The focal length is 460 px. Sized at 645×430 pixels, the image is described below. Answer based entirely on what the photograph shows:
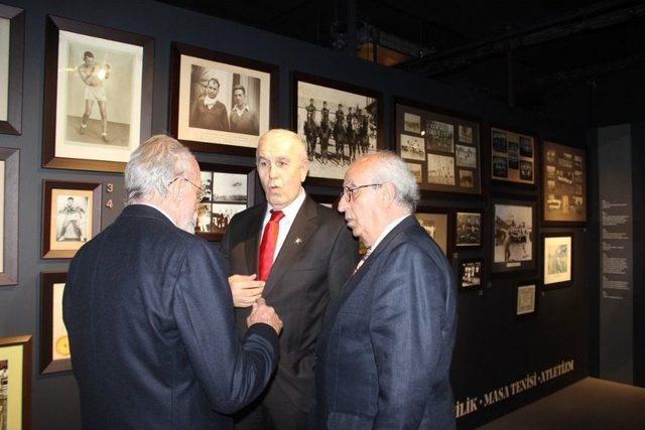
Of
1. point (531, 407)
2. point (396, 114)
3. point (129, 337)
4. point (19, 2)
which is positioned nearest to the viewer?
point (129, 337)

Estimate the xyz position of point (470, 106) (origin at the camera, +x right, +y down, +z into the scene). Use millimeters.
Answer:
(1299, -957, 4078)

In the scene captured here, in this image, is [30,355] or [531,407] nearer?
[30,355]

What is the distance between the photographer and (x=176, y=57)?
237cm

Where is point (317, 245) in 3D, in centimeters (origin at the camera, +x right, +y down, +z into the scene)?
(-2, 14, 208)

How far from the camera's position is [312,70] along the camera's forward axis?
297 centimetres

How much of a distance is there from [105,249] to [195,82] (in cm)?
143

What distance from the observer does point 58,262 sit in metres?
2.07

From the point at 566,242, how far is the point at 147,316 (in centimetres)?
505

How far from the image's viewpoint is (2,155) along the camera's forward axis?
1922 millimetres

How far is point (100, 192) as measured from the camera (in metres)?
2.16

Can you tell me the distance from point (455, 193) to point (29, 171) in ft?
9.97

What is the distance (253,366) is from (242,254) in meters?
0.94

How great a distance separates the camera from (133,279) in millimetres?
1178

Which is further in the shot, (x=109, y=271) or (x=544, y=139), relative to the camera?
(x=544, y=139)

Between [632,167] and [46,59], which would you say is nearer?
[46,59]

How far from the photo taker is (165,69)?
2.36m

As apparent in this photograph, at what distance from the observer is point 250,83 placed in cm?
265

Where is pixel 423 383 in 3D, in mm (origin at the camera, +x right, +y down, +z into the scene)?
(311, 516, 1422)

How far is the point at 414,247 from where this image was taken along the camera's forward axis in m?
1.52

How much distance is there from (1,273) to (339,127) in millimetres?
2027

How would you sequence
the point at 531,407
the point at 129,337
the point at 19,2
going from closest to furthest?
the point at 129,337 → the point at 19,2 → the point at 531,407

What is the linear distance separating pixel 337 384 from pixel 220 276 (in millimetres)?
659
